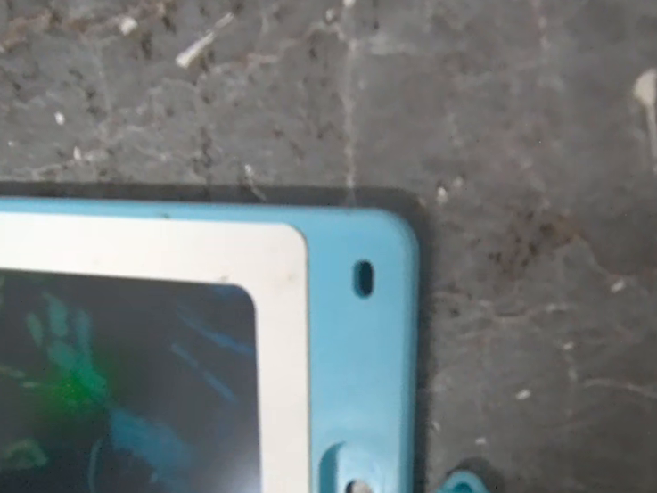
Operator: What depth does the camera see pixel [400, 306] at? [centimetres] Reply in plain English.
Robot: The camera sees pixel [400, 306] at a depth of 8.6 centimeters.
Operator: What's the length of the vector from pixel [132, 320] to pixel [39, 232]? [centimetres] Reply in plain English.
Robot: Pixel [132, 320] and pixel [39, 232] are 2.1 centimeters apart.
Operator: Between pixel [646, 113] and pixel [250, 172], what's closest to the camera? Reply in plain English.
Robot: Weighing pixel [646, 113] against pixel [250, 172] for camera distance, the nearer is pixel [646, 113].
